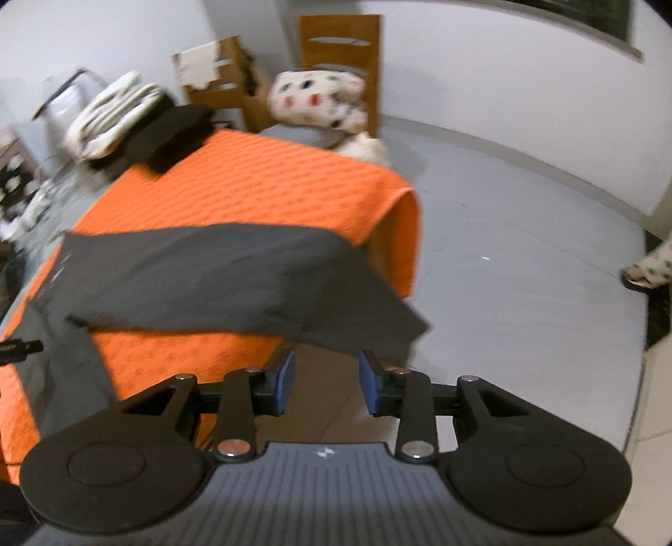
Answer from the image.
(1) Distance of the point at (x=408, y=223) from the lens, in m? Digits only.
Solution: 0.476
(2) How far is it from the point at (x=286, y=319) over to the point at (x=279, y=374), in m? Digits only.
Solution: 0.228
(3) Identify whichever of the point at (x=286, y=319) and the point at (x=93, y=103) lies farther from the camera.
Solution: point at (x=93, y=103)
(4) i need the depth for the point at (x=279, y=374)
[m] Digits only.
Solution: 0.100
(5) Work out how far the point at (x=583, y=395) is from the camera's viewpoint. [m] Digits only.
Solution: 0.763
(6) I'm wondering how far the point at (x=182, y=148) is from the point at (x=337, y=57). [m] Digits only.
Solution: 0.699
